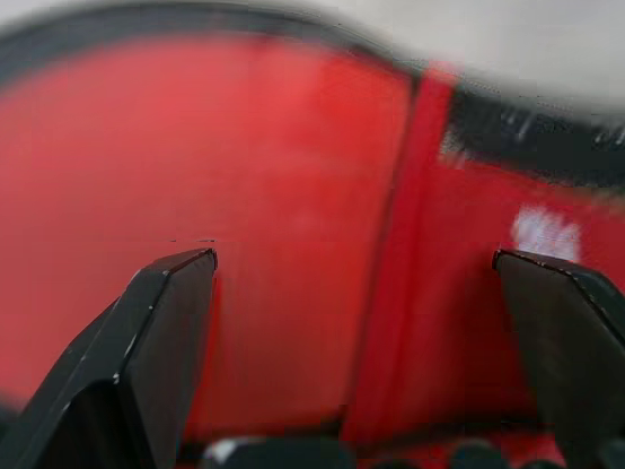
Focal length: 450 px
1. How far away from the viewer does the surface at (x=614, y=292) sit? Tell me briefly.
Around 7.3 cm.
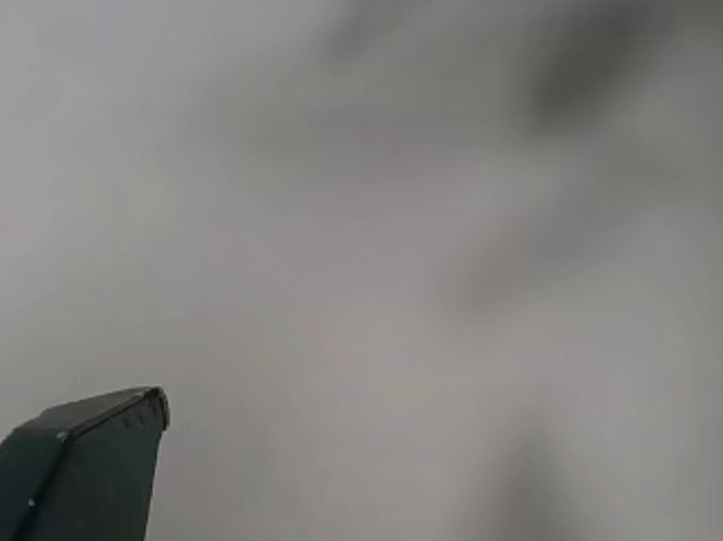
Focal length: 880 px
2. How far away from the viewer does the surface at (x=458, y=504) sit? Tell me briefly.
Around 15.4 cm.
